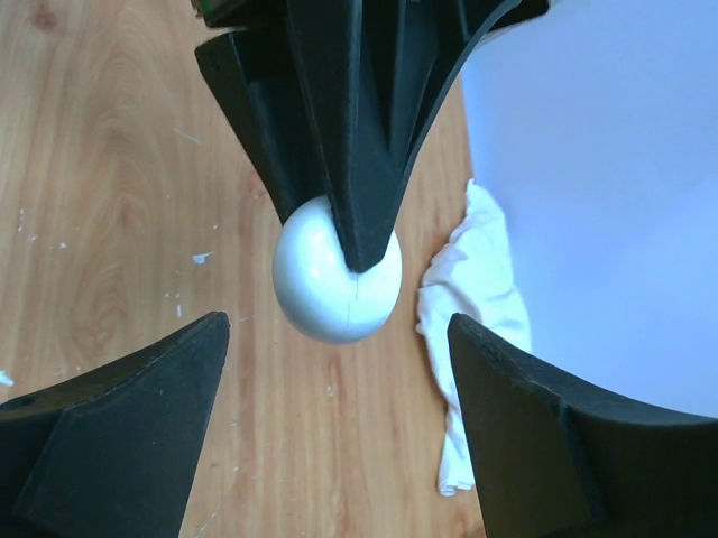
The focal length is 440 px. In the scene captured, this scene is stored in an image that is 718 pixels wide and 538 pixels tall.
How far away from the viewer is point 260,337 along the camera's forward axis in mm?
338

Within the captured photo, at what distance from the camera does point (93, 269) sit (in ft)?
0.85

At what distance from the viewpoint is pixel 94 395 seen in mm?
78

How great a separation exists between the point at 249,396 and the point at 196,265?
0.338 ft

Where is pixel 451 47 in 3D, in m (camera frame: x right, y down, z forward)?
(0.031, -0.071, 0.142)

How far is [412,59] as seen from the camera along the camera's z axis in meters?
0.13

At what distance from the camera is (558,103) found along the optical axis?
67.1 cm

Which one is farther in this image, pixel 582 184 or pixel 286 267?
pixel 582 184

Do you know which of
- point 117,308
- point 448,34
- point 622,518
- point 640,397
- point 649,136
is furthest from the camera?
point 649,136

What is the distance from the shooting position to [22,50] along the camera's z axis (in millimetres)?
254

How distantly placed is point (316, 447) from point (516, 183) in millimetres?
530

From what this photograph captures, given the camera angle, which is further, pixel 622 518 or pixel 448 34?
pixel 448 34

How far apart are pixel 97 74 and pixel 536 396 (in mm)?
325

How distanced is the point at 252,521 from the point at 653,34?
751 millimetres

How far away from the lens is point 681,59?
0.57 meters

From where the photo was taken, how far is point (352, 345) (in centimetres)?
41.5

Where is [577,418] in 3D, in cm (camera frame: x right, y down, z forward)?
(3.3, 2.3, 6.5)
